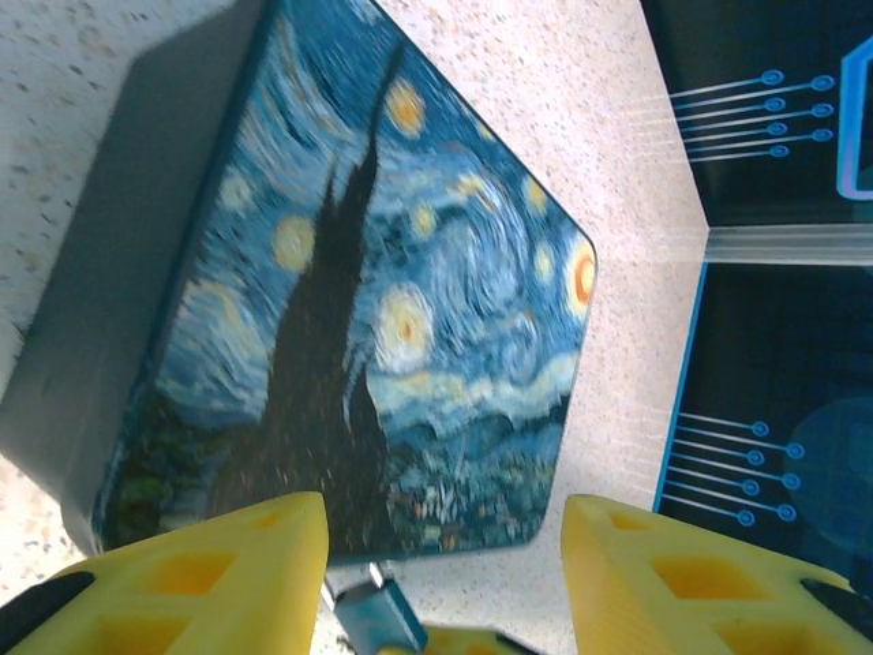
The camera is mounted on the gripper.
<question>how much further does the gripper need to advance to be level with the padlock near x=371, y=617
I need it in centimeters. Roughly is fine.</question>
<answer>The gripper's remaining advance to be level with the padlock near x=371, y=617 is 4 centimeters.</answer>
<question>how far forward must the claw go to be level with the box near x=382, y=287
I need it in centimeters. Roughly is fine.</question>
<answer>In the gripper's forward direction, the gap from the tips to the box near x=382, y=287 measures 5 centimeters.</answer>
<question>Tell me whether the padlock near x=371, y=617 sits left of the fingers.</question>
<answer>Yes.</answer>
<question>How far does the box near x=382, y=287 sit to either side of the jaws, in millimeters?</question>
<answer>Measured left/right from the fingertips, the box near x=382, y=287 sits 15 millimeters to the left.</answer>
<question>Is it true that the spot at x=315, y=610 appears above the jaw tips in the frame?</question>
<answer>No.</answer>
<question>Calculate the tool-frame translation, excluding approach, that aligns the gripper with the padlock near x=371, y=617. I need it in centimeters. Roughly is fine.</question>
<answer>The in-plane displacement from the gripper axis to the padlock near x=371, y=617 amounts to 2 centimeters to the left and 9 centimeters down.</answer>
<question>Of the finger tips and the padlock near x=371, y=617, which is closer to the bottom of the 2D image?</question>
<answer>The padlock near x=371, y=617 is nearer the bottom of the 2D image than the finger tips.</answer>
